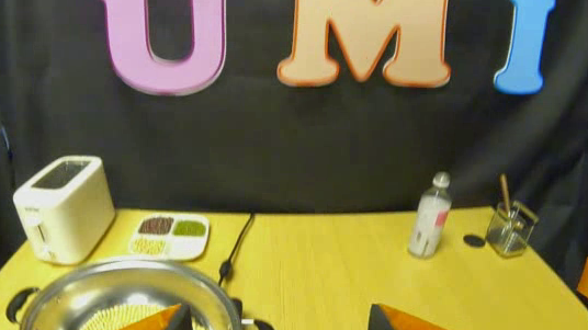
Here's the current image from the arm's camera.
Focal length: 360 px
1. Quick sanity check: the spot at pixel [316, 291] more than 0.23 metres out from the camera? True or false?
true
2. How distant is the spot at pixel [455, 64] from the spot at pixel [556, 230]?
approximately 0.586 metres
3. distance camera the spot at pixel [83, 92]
approximately 0.641 metres
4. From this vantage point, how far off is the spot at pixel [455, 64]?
approximately 0.639 metres
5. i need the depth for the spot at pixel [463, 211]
approximately 0.831 metres
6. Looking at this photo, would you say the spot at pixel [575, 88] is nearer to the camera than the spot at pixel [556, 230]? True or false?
true
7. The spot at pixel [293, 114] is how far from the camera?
approximately 0.687 metres
